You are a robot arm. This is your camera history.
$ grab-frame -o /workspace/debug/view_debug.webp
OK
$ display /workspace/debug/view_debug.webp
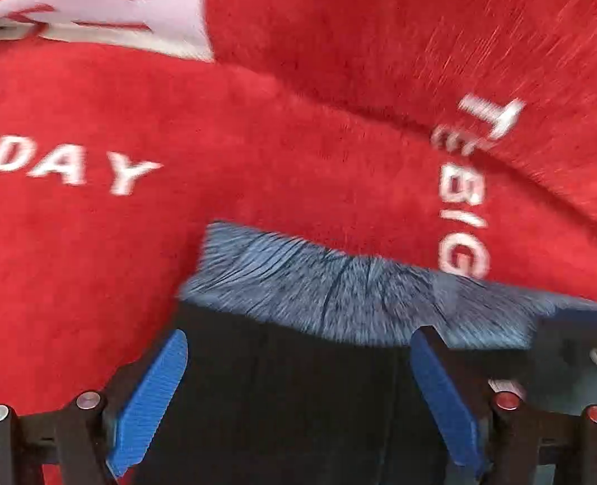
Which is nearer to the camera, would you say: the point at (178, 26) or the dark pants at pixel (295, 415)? the dark pants at pixel (295, 415)
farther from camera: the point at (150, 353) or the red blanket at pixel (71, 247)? the red blanket at pixel (71, 247)
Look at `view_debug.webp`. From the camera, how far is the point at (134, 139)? 6.1 inches
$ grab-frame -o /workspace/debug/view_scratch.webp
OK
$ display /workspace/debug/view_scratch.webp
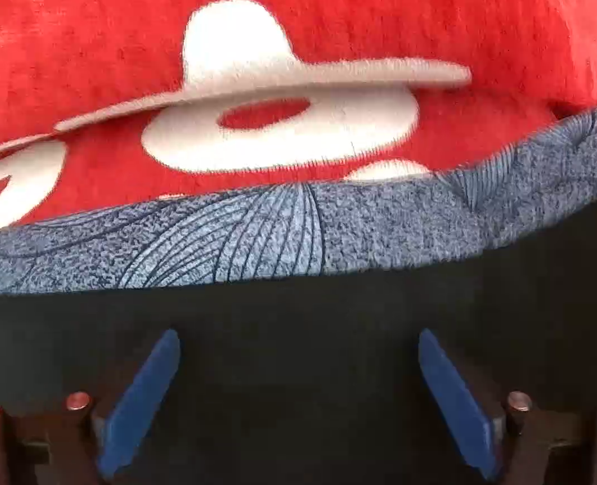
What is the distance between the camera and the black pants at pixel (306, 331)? 4.4 inches
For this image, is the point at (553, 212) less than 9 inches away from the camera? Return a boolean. true
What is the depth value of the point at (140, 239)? 4.8 inches
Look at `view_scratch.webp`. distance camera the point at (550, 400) 3.8 inches
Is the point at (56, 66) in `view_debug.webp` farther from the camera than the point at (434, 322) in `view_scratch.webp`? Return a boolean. true
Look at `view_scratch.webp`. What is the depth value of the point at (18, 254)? 4.8 inches
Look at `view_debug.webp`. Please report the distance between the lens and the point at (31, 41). 5.9 inches
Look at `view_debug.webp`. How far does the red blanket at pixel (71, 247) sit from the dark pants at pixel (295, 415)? 4.6 inches
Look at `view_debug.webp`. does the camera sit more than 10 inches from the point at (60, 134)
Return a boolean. false
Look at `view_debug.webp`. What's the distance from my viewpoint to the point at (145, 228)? 5.7 inches
